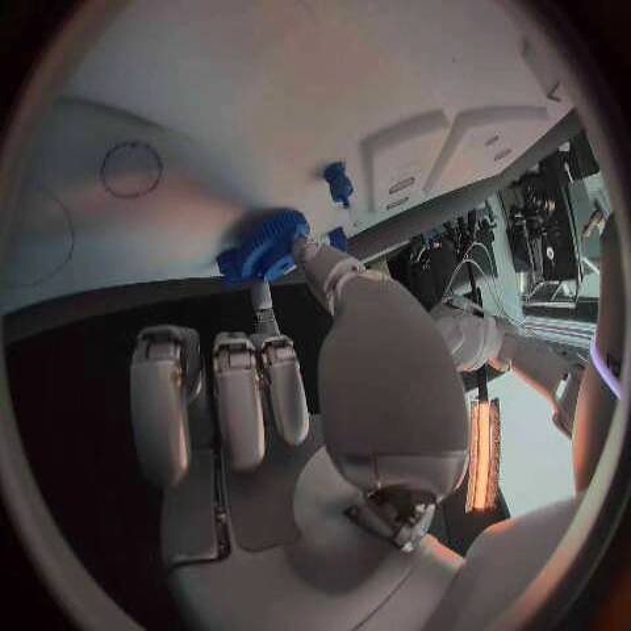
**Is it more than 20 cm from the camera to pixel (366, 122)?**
No

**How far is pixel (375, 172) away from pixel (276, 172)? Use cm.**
About 6.7 cm, straight-line.

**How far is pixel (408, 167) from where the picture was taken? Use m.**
About 0.102 m from the camera.

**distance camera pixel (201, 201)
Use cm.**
That's 7.3 cm.

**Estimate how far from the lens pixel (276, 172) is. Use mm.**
Roughly 81 mm.

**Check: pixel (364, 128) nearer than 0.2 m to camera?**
Yes

